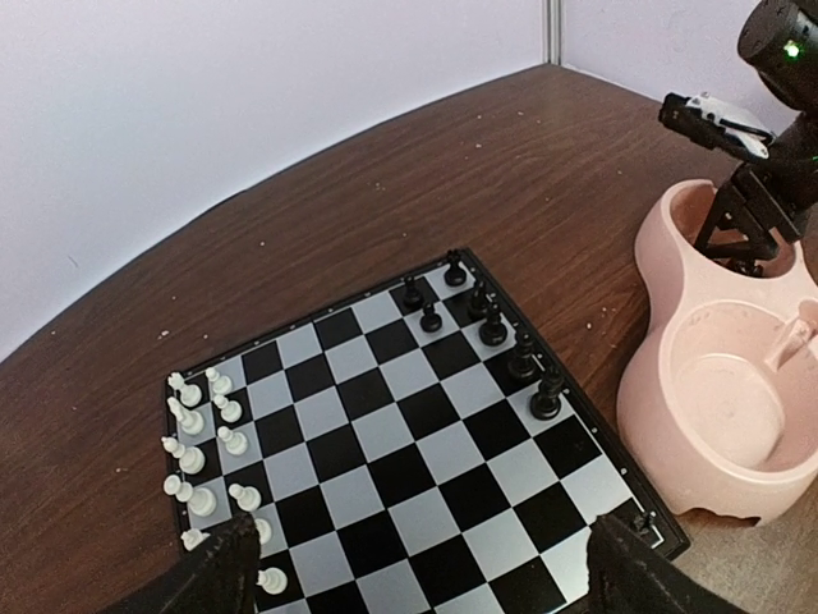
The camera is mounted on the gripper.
Query: The glossy pink plastic double-bowl dish seen at (717,403), relative to the gripper: left side or right side?
Result: right
Query: Looking at the image, does the tiny white chessmen seen at (237,444) sit to the right of the end effector? Yes or no?
Result: No
Query: How big is the sideways gap from the hand to the small square chessboard seen at (410,479), and which way? Measure in millimeters. A rough figure will do. Count right as positive.
Result: -8
Query: Tell me how much farther the gripper must advance to line up with the glossy pink plastic double-bowl dish seen at (717,403). Measure in millimeters. A rough figure will do.
Result: 137
